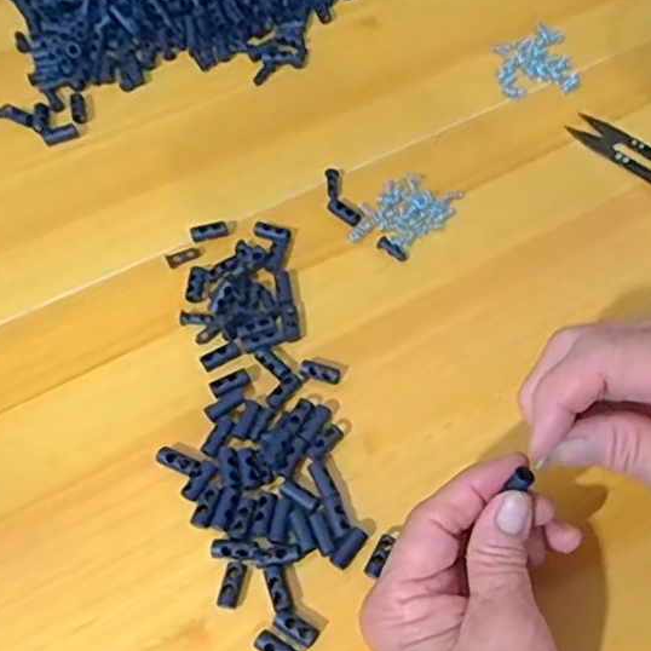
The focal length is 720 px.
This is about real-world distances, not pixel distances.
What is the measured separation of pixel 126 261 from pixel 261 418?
114mm

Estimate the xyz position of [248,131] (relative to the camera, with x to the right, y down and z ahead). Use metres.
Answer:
(-0.037, -0.105, 0.431)

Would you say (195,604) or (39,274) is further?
(39,274)

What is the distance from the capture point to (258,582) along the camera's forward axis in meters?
0.290

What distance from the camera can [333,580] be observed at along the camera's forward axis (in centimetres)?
28.8

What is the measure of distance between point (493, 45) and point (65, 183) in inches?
10.09

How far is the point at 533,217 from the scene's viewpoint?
14.76 inches

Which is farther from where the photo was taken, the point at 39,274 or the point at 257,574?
the point at 39,274

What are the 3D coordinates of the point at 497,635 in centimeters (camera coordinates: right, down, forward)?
(5.4, 9.7, 20.8)

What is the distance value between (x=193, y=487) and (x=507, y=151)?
0.245 metres

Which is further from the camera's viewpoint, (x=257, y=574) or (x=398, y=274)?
(x=398, y=274)

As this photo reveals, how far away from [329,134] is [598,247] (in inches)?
6.42

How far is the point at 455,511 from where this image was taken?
241mm

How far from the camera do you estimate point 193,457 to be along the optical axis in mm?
323

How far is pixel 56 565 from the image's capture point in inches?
12.17

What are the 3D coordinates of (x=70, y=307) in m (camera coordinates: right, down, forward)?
(-0.116, -0.005, 0.378)

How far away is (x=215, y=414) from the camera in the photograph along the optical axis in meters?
0.334

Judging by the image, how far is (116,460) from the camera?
0.332 meters

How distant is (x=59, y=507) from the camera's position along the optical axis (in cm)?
32.5

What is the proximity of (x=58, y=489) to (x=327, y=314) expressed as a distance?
0.461 feet

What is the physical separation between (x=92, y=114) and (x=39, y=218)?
74mm
